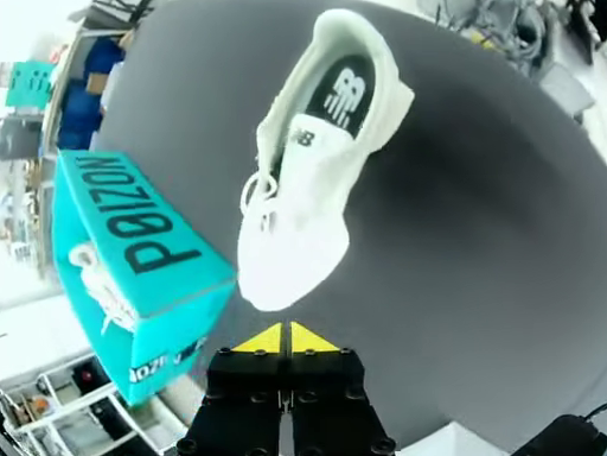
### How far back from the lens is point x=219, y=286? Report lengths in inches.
About 11.3 inches.

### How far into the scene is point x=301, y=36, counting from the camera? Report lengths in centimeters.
Point x=301, y=36 sits about 24.8 centimeters away.

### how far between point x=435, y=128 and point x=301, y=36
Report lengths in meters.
My estimate is 0.197 meters.

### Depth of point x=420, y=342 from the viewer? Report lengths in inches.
It's roughly 9.4 inches from the lens.

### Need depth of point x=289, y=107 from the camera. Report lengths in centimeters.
It's 18.9 centimeters away.

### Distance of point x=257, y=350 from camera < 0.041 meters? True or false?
False

